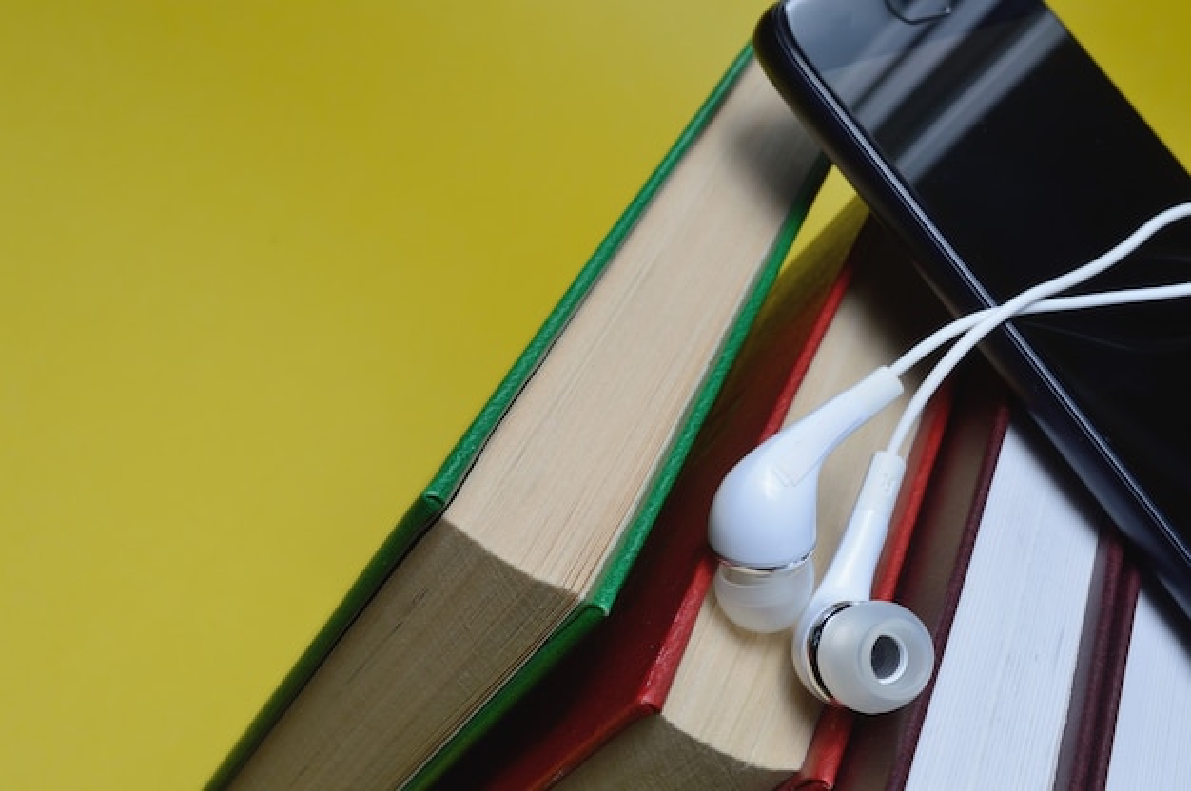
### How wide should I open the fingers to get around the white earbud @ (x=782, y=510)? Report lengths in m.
0.01 m.

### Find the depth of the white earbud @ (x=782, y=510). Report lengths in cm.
19 cm.

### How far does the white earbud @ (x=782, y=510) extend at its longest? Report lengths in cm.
3 cm.

